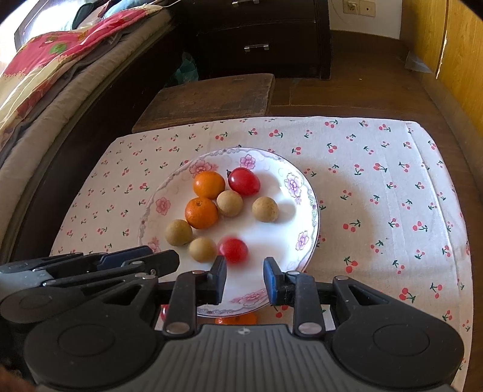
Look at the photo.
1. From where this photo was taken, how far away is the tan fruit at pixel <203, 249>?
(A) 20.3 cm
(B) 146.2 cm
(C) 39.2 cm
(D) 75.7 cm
(A)
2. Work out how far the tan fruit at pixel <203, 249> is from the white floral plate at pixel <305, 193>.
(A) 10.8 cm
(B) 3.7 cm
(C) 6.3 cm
(A)
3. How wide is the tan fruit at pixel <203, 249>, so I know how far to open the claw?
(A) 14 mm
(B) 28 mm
(B)
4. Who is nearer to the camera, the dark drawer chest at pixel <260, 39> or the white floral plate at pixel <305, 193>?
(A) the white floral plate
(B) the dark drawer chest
(A)
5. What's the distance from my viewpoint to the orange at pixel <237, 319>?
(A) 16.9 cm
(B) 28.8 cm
(A)
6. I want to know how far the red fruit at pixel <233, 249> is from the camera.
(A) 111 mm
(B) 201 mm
(B)
